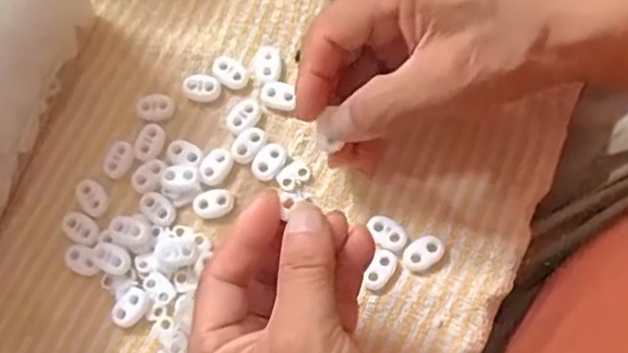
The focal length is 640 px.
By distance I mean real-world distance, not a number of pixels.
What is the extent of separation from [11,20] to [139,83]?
0.088 meters

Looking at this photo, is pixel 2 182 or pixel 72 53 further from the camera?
pixel 72 53

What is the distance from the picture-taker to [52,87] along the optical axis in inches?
14.49

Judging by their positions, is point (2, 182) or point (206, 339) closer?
point (206, 339)

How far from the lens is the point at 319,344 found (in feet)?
0.743

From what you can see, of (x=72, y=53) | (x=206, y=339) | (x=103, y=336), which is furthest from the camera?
(x=72, y=53)

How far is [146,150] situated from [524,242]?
0.213 metres

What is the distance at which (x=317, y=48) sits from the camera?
30.0 cm

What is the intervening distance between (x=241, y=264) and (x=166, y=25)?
7.65 inches

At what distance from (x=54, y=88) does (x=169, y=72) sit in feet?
0.216

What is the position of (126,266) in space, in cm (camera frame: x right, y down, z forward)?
(-10.0, 4.8, 33.6)

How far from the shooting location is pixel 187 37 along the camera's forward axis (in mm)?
393

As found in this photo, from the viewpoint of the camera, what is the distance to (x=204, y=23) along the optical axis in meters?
0.396

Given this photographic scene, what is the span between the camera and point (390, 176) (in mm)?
351

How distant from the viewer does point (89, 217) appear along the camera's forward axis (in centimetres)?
35.4

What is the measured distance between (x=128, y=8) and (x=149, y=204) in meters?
0.131

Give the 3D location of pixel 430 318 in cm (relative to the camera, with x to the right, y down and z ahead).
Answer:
(6.0, 7.3, 32.8)

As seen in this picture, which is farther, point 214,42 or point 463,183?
point 214,42

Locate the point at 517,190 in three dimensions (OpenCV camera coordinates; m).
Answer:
(0.108, 0.008, 0.344)

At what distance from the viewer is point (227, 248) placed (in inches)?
10.32

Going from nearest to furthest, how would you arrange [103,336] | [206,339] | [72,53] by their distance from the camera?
[206,339]
[103,336]
[72,53]

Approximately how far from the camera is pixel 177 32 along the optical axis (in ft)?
1.293

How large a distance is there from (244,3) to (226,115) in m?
0.076
